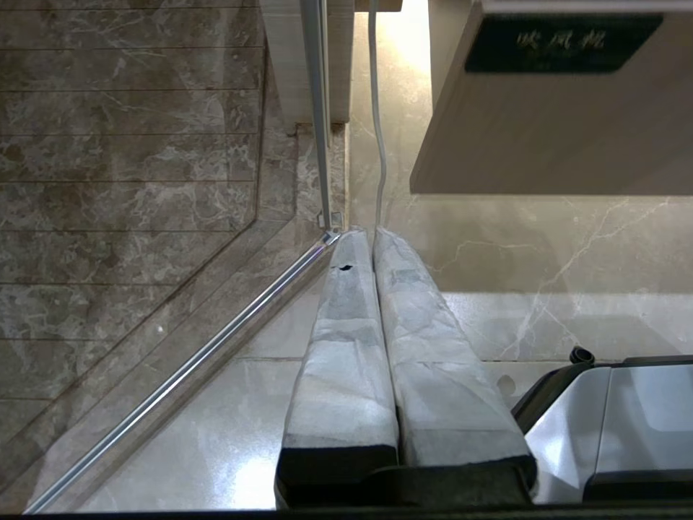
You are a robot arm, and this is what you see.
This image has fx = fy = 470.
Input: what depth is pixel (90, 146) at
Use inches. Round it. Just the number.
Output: 27
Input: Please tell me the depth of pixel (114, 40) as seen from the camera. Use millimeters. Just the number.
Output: 727
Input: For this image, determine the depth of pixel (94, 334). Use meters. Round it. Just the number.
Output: 0.61
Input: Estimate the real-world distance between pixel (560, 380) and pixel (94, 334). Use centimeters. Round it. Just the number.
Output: 55
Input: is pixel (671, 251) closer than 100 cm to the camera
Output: yep
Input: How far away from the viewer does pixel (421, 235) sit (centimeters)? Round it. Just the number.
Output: 68
